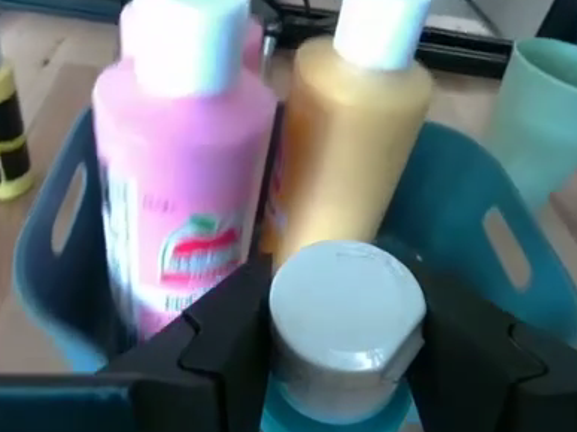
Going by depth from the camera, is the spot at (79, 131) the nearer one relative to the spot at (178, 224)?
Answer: No
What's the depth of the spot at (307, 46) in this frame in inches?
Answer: 6.5 inches
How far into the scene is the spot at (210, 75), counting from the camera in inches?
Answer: 4.6 inches
